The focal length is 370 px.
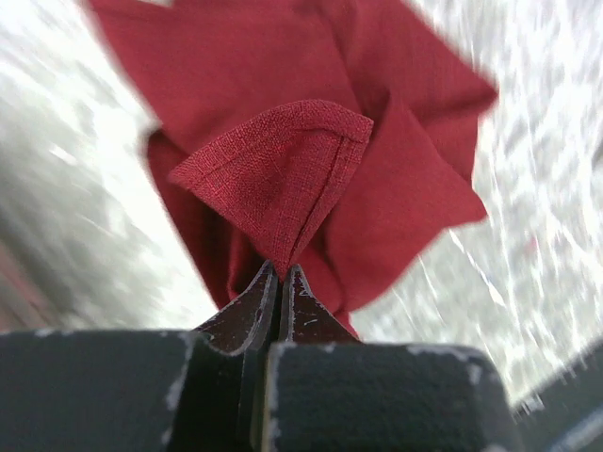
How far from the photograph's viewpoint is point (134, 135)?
0.258 m

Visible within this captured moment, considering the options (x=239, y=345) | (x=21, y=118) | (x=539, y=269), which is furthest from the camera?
(x=539, y=269)

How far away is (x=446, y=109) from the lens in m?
0.272

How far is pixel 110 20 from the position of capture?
236 mm

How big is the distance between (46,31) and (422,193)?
0.272 meters

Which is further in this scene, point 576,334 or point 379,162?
point 576,334

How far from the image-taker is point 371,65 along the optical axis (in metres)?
0.264

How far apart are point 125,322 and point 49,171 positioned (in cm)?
12.4

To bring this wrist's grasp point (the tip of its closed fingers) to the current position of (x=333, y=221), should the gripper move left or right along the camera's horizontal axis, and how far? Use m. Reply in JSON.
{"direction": "right", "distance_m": 0.029}

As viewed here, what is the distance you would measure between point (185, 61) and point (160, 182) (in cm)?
8.4

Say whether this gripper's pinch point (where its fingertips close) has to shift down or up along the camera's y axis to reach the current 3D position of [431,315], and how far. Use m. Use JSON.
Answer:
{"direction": "down", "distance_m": 0.059}

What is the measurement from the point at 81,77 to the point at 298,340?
10.14 inches

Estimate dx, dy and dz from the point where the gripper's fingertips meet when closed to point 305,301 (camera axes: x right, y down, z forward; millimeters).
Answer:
(7, 2, -49)

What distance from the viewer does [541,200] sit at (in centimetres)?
30.8

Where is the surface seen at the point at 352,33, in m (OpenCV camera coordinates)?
(0.037, -0.137, 0.257)

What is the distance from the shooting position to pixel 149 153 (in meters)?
0.262

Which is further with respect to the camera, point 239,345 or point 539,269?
point 539,269

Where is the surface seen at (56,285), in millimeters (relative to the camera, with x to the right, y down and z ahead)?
(-183, 43, 274)

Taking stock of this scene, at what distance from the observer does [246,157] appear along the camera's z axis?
14.4cm

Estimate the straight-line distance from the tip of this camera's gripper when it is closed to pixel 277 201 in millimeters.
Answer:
30

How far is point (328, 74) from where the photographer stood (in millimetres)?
258

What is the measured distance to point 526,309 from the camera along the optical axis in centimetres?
33.0

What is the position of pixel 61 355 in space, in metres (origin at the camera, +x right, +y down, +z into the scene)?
(-0.021, 0.011, 0.033)

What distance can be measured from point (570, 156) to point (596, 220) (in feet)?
0.215

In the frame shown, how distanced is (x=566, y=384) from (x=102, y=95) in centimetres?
47.5

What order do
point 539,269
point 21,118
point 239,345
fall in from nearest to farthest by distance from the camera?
1. point 239,345
2. point 21,118
3. point 539,269

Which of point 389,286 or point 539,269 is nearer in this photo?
point 389,286
